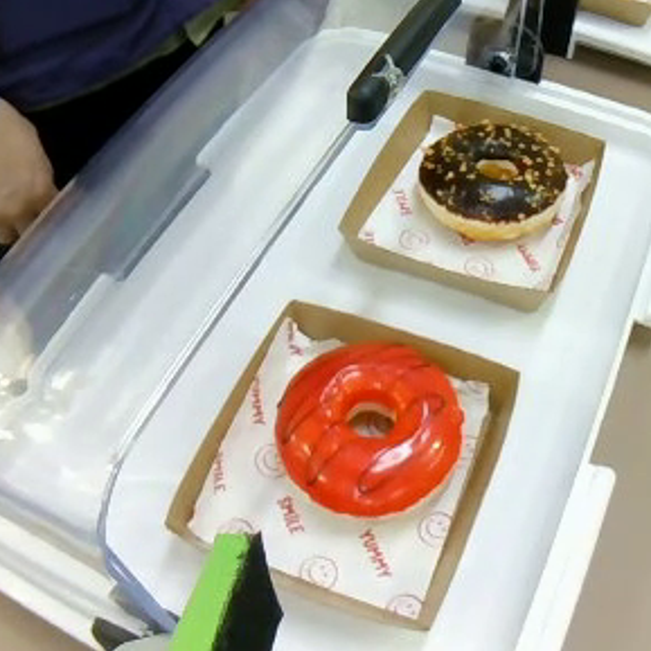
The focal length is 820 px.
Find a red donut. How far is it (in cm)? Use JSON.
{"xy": [357, 474], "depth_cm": 36.7}
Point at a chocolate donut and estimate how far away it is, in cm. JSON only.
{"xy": [492, 179], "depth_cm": 50.4}
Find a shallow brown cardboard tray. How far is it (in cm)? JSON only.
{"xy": [577, 147], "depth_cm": 53.8}
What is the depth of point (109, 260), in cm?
26.0
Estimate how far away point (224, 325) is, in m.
0.46
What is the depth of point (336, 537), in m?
0.38
